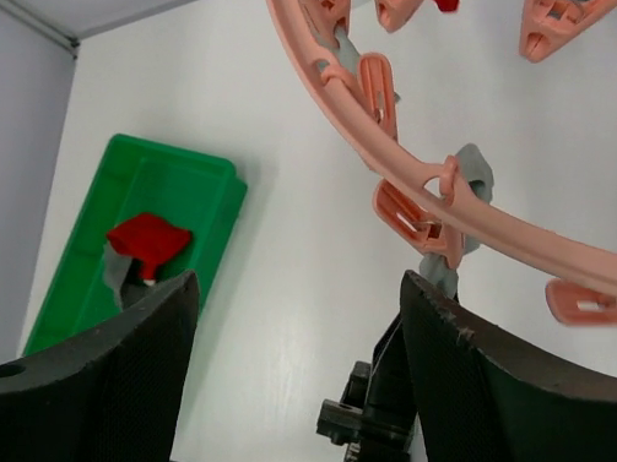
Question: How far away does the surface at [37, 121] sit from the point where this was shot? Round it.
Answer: It's 92 cm away.

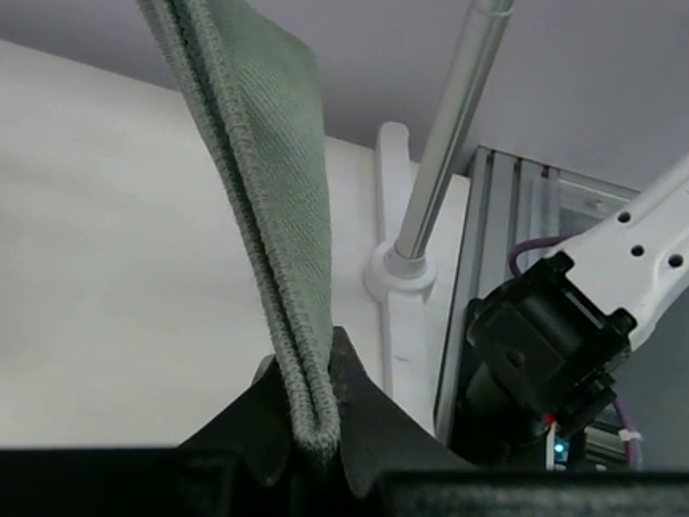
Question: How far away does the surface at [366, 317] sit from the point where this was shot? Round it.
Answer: It's 51 cm away.

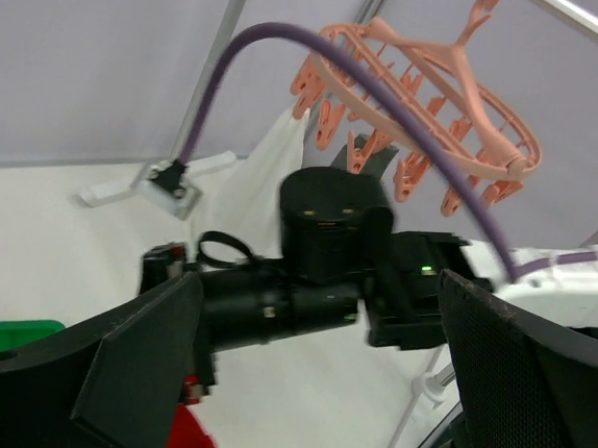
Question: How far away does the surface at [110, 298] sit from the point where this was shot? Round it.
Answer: It's 58 cm away.

